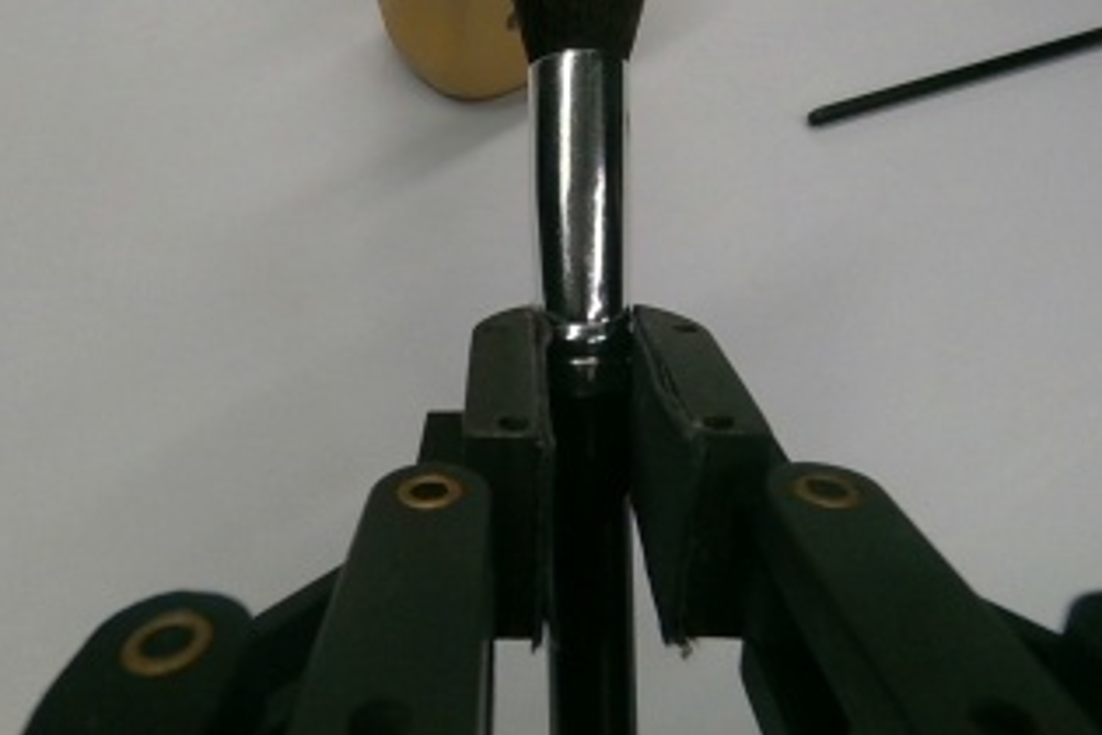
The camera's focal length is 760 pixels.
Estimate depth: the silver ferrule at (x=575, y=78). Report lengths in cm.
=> 8.7 centimetres
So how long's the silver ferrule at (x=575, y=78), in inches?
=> 1.5 inches
